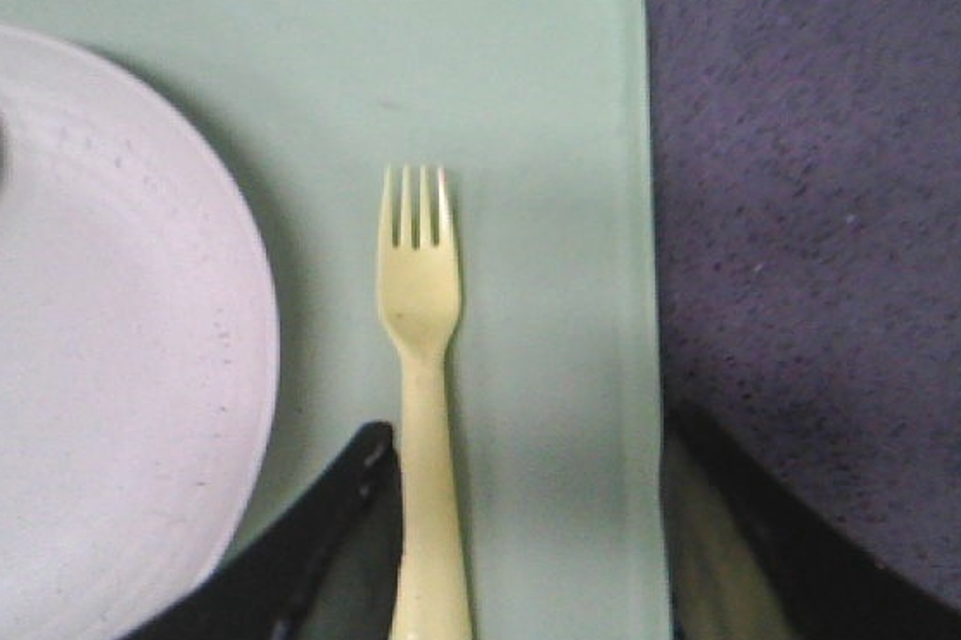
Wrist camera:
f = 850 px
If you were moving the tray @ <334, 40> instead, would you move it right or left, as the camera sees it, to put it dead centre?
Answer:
Right
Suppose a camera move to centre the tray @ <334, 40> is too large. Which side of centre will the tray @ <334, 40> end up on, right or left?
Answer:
Right
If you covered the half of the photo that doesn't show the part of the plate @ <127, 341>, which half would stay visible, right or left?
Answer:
Left
